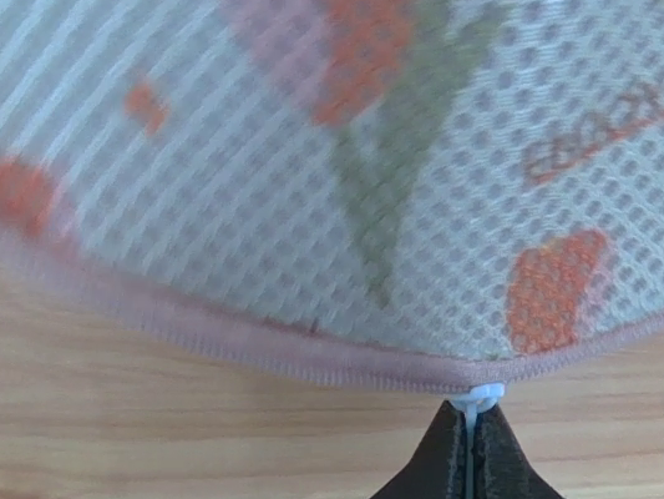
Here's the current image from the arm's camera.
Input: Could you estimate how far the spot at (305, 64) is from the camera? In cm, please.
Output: 12.0 cm
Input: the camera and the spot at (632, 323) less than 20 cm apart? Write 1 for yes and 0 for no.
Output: 1
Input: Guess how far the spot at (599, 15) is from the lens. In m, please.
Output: 0.117 m
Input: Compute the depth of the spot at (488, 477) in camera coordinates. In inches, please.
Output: 4.0 in
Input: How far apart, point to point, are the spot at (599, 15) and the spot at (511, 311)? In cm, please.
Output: 4.7 cm
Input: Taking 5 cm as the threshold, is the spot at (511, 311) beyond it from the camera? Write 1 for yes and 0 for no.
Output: 1
